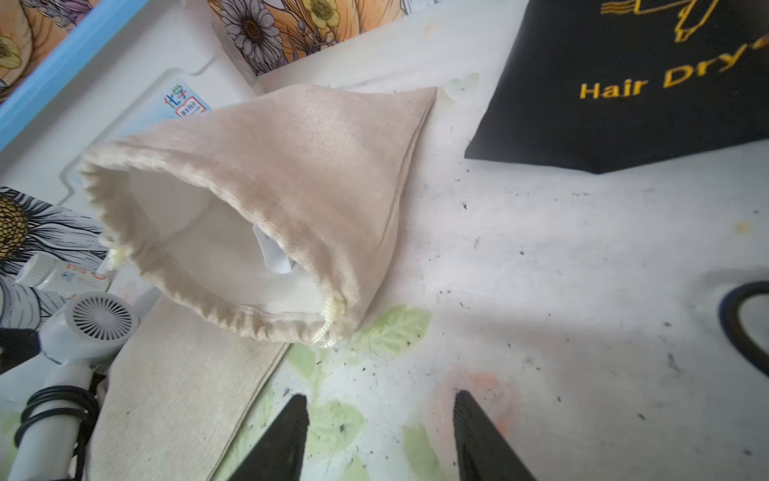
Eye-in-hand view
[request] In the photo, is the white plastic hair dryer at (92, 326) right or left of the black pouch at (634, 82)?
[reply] left
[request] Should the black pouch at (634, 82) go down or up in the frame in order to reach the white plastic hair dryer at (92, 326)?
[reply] down
